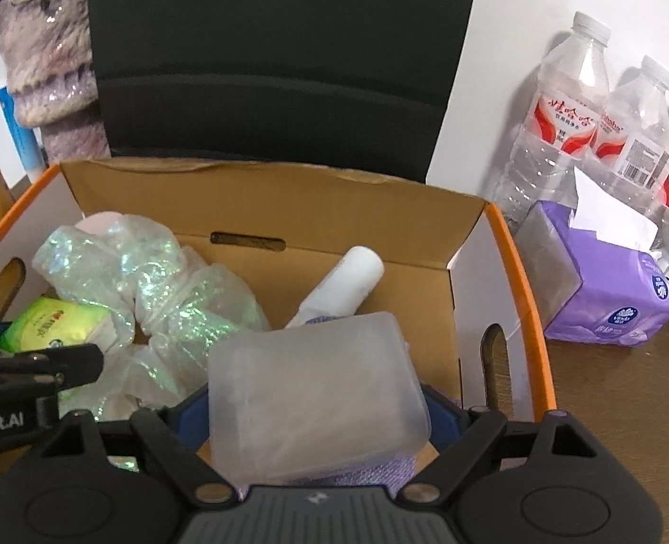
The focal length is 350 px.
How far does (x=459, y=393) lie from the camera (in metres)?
0.198

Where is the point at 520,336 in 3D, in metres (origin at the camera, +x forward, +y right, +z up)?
(0.157, 0.093, -0.030)

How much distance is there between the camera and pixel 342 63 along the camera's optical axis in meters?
0.177

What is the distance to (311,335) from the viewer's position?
0.449ft

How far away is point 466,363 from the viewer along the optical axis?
20.3 centimetres

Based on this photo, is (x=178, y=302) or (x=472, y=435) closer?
(x=472, y=435)

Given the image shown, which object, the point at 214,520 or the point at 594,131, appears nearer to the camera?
the point at 214,520

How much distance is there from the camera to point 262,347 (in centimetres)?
13.0

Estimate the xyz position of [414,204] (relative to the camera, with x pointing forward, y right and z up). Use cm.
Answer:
(22.6, 5.2, 4.5)

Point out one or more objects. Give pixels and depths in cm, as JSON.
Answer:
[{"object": "frosted plastic case", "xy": [314, 390], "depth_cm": 11.6}]

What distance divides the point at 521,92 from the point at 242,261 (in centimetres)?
28.8

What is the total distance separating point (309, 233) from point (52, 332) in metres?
0.180

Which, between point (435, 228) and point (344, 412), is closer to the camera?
point (344, 412)

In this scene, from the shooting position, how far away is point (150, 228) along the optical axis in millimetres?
170

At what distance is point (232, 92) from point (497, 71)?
0.226m

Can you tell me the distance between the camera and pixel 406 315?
0.234 m

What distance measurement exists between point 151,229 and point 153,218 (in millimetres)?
98

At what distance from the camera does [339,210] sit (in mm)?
236
